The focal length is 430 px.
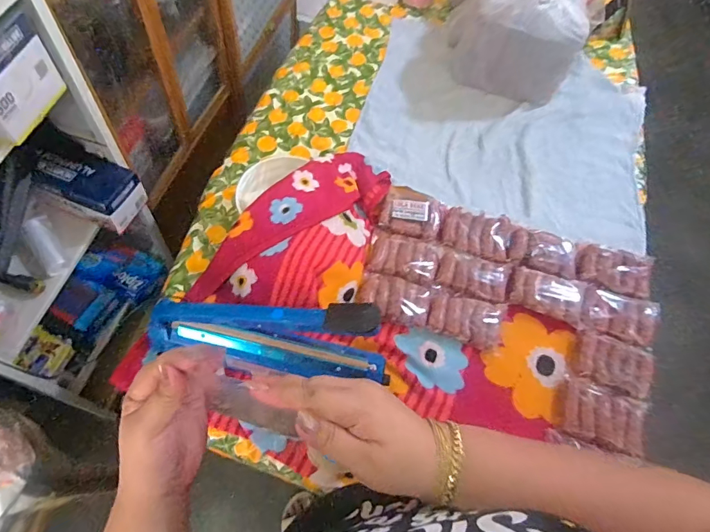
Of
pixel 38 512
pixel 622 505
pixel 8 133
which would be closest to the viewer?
pixel 622 505

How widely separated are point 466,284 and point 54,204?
861mm

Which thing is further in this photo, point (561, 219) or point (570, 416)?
point (561, 219)

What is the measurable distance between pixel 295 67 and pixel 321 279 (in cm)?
64.6

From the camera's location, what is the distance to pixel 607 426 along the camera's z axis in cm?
74.5

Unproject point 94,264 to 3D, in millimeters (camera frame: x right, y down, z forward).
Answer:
(-685, -4, 1056)

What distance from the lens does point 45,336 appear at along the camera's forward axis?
95.6cm

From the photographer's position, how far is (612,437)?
2.417ft

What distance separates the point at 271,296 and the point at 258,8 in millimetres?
1130

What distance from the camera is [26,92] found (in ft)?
2.040

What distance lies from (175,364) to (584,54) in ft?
4.505

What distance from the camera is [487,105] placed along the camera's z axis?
1.123 m

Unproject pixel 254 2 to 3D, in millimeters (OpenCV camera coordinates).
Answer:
(-329, -856, 1354)

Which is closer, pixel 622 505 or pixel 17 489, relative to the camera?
pixel 622 505

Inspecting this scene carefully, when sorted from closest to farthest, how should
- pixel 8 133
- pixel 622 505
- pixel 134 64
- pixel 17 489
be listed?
pixel 622 505
pixel 8 133
pixel 17 489
pixel 134 64

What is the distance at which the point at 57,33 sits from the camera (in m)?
0.651

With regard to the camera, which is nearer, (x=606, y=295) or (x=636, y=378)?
(x=636, y=378)

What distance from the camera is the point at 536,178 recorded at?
1.021 metres

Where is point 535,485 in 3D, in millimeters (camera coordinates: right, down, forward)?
(135, 166, 338)

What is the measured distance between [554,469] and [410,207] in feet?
2.018

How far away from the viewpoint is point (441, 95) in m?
1.131

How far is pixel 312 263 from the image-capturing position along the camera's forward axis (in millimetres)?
764

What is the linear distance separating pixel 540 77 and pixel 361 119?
1.431ft
